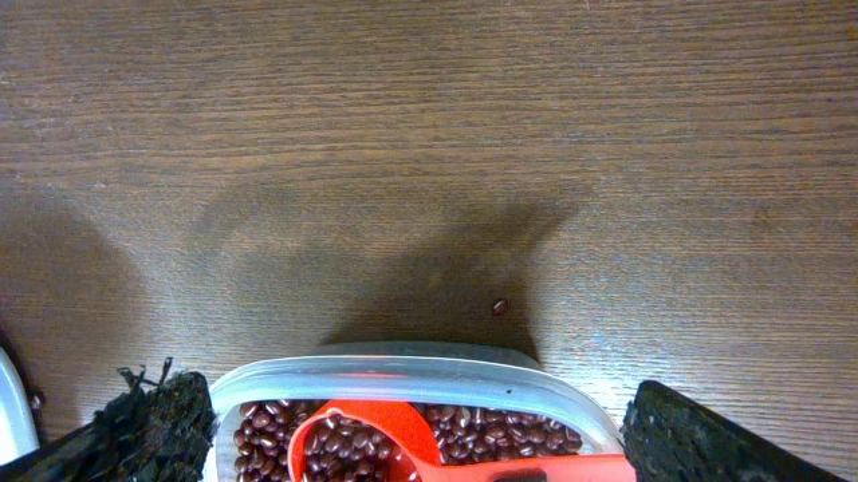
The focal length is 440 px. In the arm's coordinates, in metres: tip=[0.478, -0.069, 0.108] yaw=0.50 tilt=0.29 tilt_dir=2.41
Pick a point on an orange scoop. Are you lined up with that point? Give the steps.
Orange scoop: pixel (394, 417)
Spot straight below the gripper: (449, 276)
Gap right in the picture ≈ -0.016 m
Gap up in the picture ≈ -0.039 m
Picture right, in the arm's axes = (cos(yaw), sin(yaw)) = (cos(0.50), sin(0.50)) = (0.878, 0.479)
Picture up, in the arm's axes = (-sin(yaw), cos(yaw)) = (-0.479, 0.878)
Move = gap right * picture right + gap up * picture up = -0.016 * (0.878, 0.479) + (-0.039) * (-0.479, 0.878) = (0.005, -0.042) m
Goal = tip + move = (0.478, -0.069) + (0.005, -0.042) = (0.483, -0.111) m
Distance to move = sqrt(0.005^2 + (-0.042)^2) = 0.042 m
Lined up (within 0.02 m)? 0.042 >= 0.02, so no
